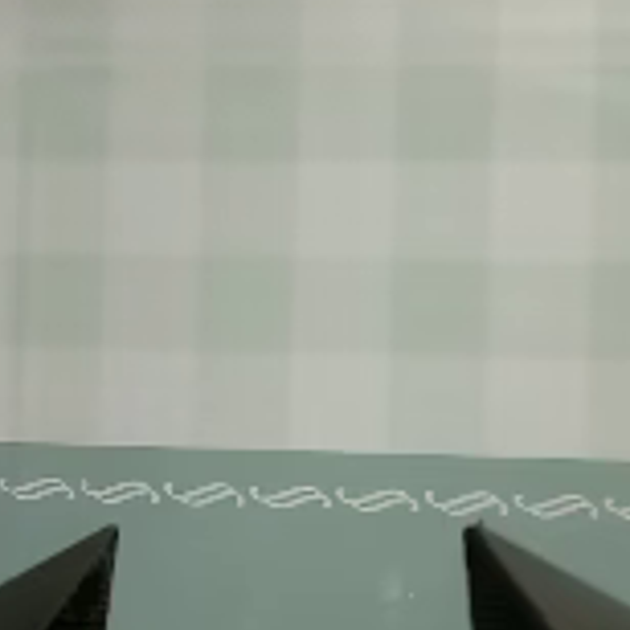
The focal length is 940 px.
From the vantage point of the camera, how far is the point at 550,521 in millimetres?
377

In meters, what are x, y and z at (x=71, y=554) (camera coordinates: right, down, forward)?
(-0.045, 0.045, 0.171)

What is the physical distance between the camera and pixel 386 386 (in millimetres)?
384

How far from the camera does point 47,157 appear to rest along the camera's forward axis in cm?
39.7

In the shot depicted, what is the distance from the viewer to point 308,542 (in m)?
0.380

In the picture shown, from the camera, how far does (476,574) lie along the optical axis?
184mm

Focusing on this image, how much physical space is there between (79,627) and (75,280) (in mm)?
247

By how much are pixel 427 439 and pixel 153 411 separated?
114 millimetres

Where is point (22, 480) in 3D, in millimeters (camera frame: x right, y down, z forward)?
(-123, 70, 387)

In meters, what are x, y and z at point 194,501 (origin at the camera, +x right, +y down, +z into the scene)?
(-0.050, 0.077, 0.384)

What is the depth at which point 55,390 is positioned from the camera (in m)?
0.389

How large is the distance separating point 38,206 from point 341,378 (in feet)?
0.482

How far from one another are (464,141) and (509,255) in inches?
1.99

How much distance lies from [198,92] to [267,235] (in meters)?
0.067

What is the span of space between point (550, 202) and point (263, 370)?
0.135 metres

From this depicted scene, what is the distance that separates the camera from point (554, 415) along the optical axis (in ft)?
1.250

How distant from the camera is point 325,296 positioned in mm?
388

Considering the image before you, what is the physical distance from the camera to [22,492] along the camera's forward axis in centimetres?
38.7
